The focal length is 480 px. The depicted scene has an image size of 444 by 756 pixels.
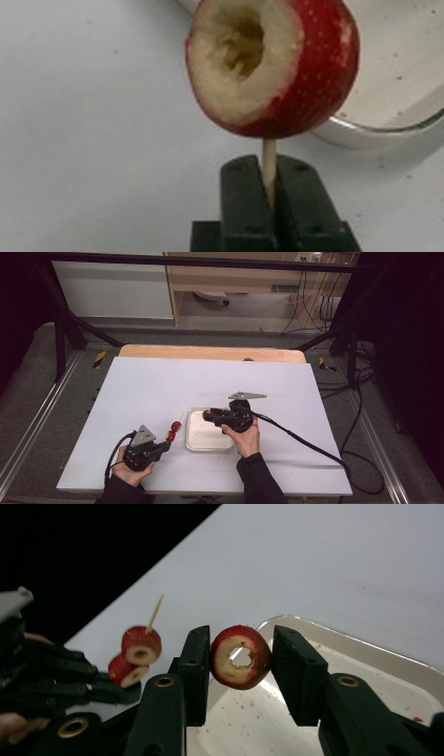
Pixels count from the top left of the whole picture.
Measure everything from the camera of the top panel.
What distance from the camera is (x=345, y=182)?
15.5cm

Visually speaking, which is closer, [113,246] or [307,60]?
[307,60]

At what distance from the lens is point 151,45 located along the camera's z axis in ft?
0.59

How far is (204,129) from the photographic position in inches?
6.35

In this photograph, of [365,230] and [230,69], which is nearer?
[230,69]

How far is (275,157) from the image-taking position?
93 millimetres

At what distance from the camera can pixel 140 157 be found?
152mm

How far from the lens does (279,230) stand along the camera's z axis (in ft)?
0.28

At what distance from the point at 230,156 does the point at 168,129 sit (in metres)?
0.02

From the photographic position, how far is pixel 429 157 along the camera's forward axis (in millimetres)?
165

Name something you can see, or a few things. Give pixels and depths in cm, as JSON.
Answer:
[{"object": "thin skewer", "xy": [270, 162], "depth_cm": 9.3}]

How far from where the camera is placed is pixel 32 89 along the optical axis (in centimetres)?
16.3

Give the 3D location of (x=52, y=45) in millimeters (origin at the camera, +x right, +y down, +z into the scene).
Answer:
(-62, -29, 176)

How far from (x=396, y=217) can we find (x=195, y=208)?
6.3 centimetres

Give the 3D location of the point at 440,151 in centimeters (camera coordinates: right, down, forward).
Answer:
(7.6, 0.9, 16.7)

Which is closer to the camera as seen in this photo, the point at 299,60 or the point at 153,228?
the point at 299,60

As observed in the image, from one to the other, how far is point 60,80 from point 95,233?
59mm
